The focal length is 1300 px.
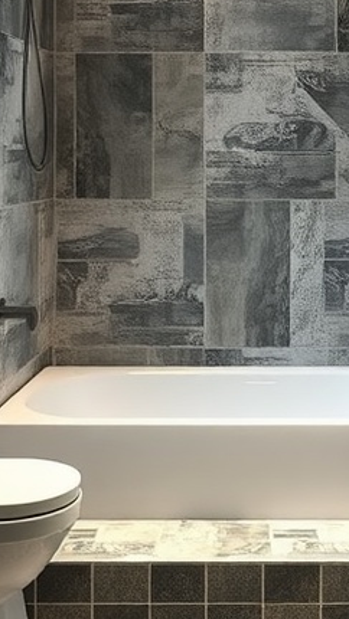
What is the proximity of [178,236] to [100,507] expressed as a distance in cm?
130

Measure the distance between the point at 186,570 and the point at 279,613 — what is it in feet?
0.77

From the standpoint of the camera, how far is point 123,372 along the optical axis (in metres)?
4.37

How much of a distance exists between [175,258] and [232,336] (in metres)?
0.33

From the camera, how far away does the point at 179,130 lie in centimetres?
444

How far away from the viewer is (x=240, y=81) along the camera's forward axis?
14.5 feet

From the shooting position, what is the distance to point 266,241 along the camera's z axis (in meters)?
4.47

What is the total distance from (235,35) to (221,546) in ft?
6.38

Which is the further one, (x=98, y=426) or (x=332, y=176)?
(x=332, y=176)

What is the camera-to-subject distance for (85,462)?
3455mm

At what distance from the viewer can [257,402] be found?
4.30 metres

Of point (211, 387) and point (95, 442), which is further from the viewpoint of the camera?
point (211, 387)

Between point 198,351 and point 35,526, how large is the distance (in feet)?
6.73

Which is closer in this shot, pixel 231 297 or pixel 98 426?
pixel 98 426

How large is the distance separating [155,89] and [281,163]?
0.50 meters

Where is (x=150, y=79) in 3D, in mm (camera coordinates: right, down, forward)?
(-82, -787, 4434)

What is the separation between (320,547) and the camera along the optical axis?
10.4 ft

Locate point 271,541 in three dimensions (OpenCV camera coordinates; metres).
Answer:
(0.24, 0.57, 3.22)

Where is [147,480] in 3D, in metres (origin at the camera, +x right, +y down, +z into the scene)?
(-0.07, 0.44, 3.44)

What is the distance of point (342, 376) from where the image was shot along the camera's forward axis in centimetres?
435

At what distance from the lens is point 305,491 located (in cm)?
342
